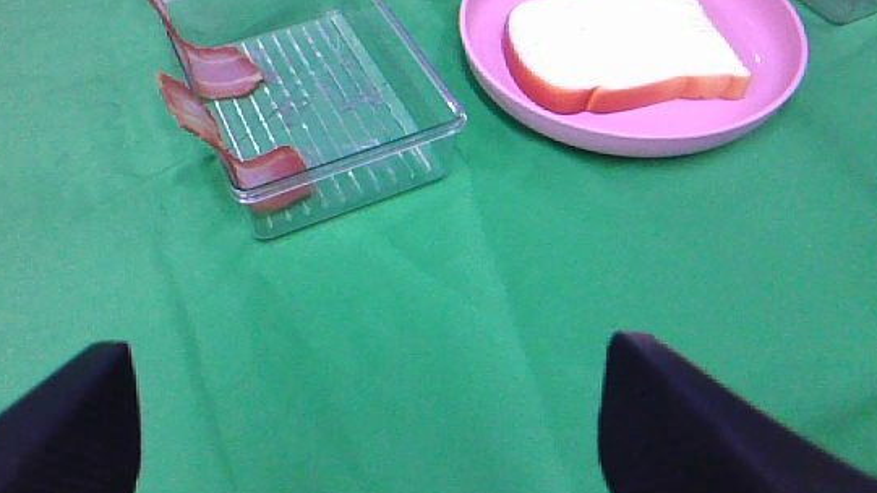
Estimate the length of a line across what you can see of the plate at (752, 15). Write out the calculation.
Actual span ≈ 20.7 cm
Edges: (460, 6), (801, 74)
Apparent span = sqrt((801 - 460)^2 + (74 - 6)^2) = 348 px
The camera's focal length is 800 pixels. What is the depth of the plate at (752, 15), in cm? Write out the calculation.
Depth = focal length * actual span / apparent span = 800 * 20.7 / 348 = 47.6 cm
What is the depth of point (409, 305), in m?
0.413
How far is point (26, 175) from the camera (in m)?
0.483
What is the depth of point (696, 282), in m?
0.417
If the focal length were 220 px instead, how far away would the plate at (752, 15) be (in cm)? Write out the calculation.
Depth = focal length * actual span / apparent span = 220 * 20.7 / 348 = 13.1 cm
